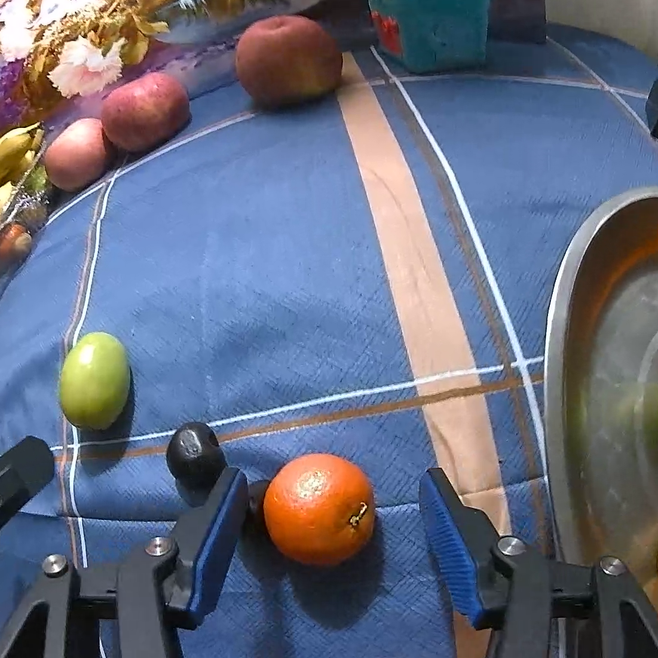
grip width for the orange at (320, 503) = 1.4 inches
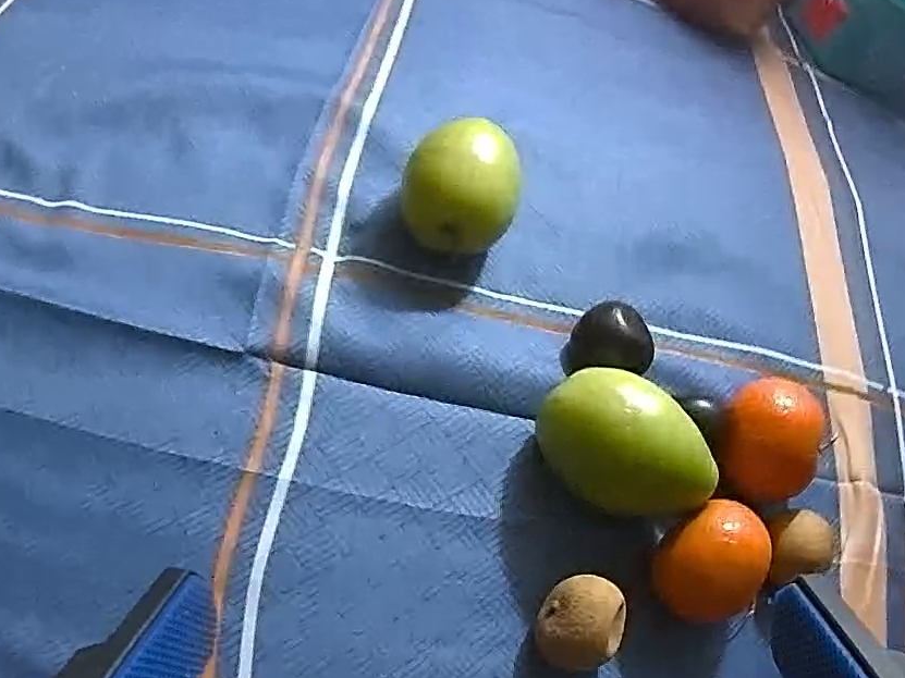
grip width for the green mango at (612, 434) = 1.9 inches
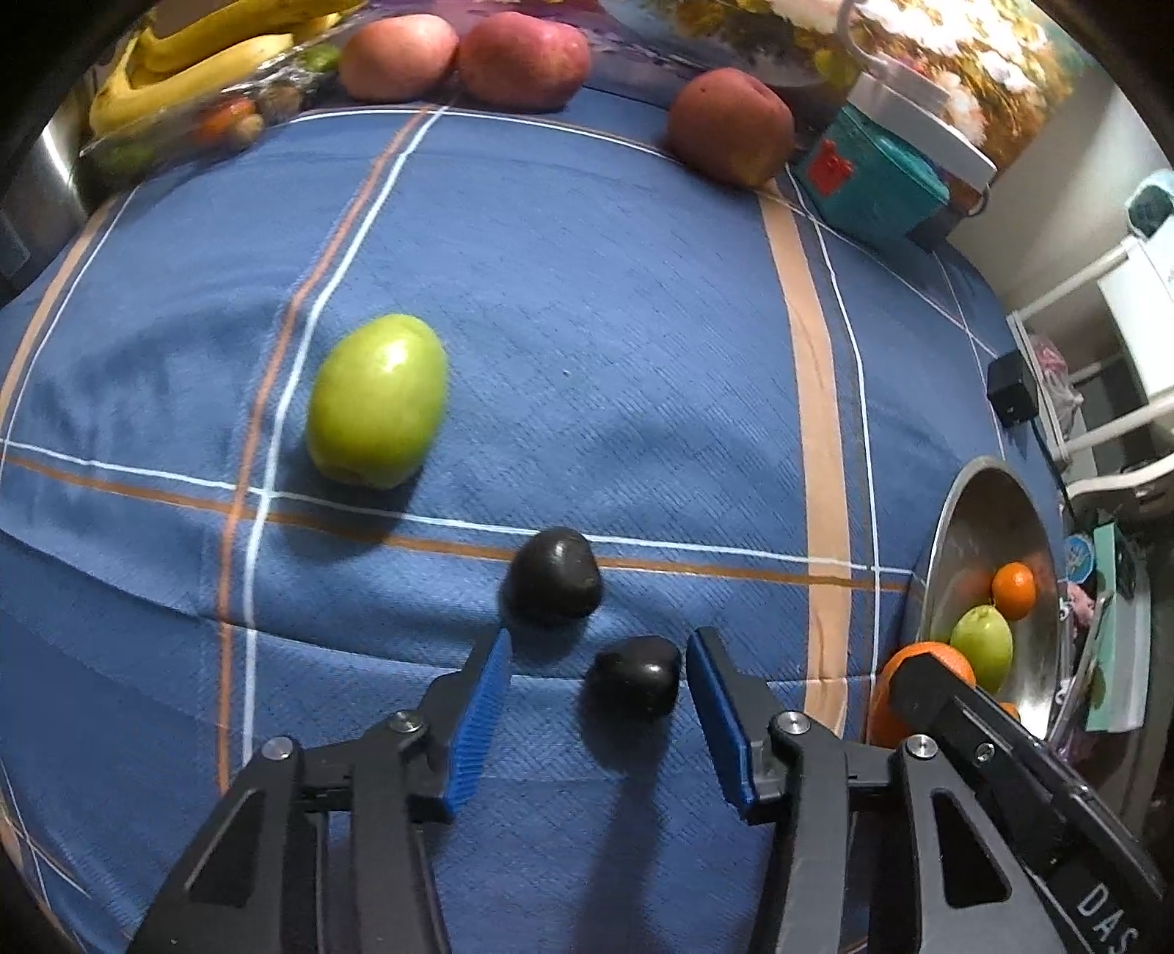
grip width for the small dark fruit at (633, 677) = 1.0 inches
